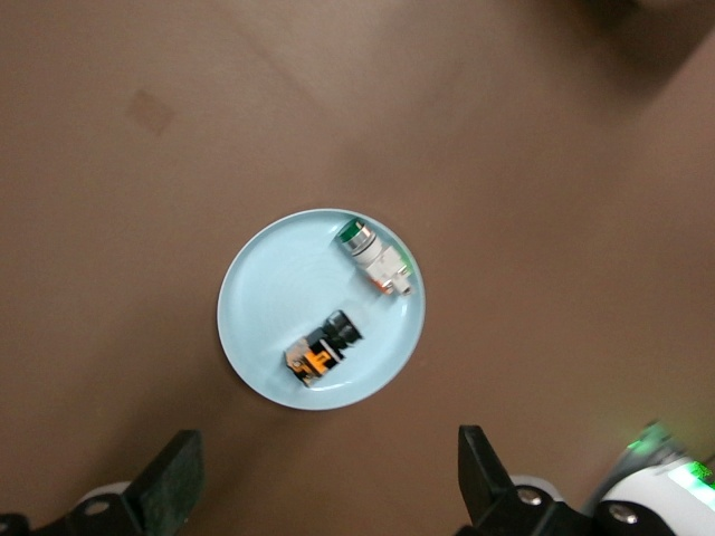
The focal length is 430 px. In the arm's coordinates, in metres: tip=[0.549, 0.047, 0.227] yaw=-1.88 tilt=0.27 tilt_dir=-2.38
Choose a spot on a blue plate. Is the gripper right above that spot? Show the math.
Blue plate: at (264, 302)
Spot straight below the gripper: (287, 289)
Offset right in the picture ~ -0.021 m
Offset up in the picture ~ -0.010 m
Picture right, in the arm's axes = (cos(yaw), sin(yaw)) = (cos(-1.88), sin(-1.88)) = (-0.304, -0.953)
Picture up, in the arm's axes = (-sin(yaw), cos(yaw)) = (0.953, -0.304)
Move = offset right * picture right + offset up * picture up = -0.021 * (-0.304, -0.953) + (-0.010) * (0.953, -0.304) = (-0.003, 0.023) m
Target = tip + move = (0.549, 0.047) + (-0.003, 0.023) = (0.546, 0.070) m
Length of the move = sqrt((-0.003)**2 + 0.023**2) = 0.023 m
Lined up (within 0.02 m)? 0.023 >= 0.02, so no
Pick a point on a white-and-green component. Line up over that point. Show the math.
White-and-green component: at (374, 256)
Spot straight below the gripper: (287, 289)
Offset right in the picture ~ 0.073 m
Offset up in the picture ~ 0.030 m
Picture right, in the arm's axes = (cos(yaw), sin(yaw)) = (cos(-1.88), sin(-1.88)) = (-0.304, -0.953)
Picture up, in the arm's axes = (-sin(yaw), cos(yaw)) = (0.953, -0.304)
Move = offset right * picture right + offset up * picture up = 0.073 * (-0.304, -0.953) + 0.030 * (0.953, -0.304) = (0.006, -0.079) m
Target = tip + move = (0.549, 0.047) + (0.006, -0.079) = (0.555, -0.032) m
Length of the move = sqrt(0.006**2 + (-0.079)**2) = 0.079 m
Already lined up (within 0.02 m)? 0.079 >= 0.02, so no
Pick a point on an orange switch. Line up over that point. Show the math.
Orange switch: at (322, 347)
Spot straight below the gripper: (287, 289)
Offset right in the picture ~ 0.024 m
Offset up in the picture ~ -0.047 m
Picture right, in the arm's axes = (cos(yaw), sin(yaw)) = (cos(-1.88), sin(-1.88)) = (-0.304, -0.953)
Picture up, in the arm's axes = (-sin(yaw), cos(yaw)) = (0.953, -0.304)
Move = offset right * picture right + offset up * picture up = 0.024 * (-0.304, -0.953) + (-0.047) * (0.953, -0.304) = (-0.052, -0.009) m
Target = tip + move = (0.549, 0.047) + (-0.052, -0.009) = (0.497, 0.038) m
Length of the move = sqrt((-0.052)**2 + (-0.009)**2) = 0.053 m
Already lined up (within 0.02 m)? 0.053 >= 0.02, so no
